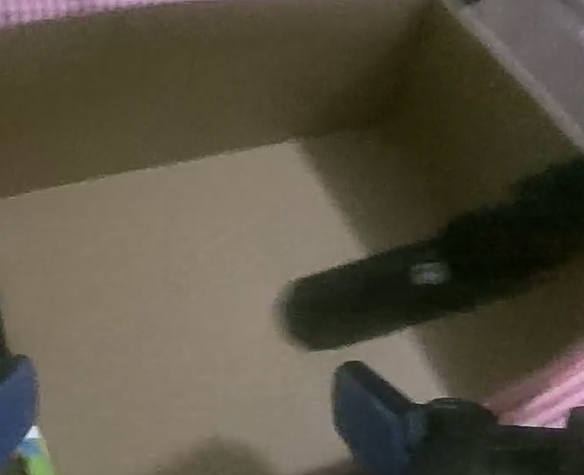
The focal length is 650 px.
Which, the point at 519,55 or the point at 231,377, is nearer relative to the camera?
the point at 231,377

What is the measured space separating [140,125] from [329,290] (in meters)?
0.186

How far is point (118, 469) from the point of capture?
25.9 centimetres

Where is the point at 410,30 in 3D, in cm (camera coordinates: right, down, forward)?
(7.4, -12.2, 37.5)

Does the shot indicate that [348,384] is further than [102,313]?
No

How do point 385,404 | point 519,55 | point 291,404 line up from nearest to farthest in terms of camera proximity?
1. point 385,404
2. point 291,404
3. point 519,55

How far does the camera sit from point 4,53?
0.263m

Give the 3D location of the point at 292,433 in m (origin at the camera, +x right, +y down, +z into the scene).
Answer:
(0.002, 0.089, 0.290)

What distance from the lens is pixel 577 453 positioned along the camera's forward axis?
0.278 ft

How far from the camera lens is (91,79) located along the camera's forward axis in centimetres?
29.9

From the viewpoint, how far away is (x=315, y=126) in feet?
1.339

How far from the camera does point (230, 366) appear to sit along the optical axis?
11.94 inches

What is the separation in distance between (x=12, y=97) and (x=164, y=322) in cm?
13.0

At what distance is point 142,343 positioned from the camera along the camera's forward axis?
11.74 inches

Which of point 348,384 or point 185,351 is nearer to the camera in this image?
point 348,384

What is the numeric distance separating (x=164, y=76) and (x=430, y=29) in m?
0.162

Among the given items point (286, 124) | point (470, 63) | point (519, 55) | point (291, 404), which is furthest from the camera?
point (519, 55)

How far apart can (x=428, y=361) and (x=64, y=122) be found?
8.80 inches

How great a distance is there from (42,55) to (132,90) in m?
0.055

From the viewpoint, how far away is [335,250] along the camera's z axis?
364 millimetres

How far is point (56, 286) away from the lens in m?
0.303

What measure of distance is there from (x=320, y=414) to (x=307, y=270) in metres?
0.081

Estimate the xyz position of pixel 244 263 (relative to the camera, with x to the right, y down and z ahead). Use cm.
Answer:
(-2.5, 1.3, 34.2)
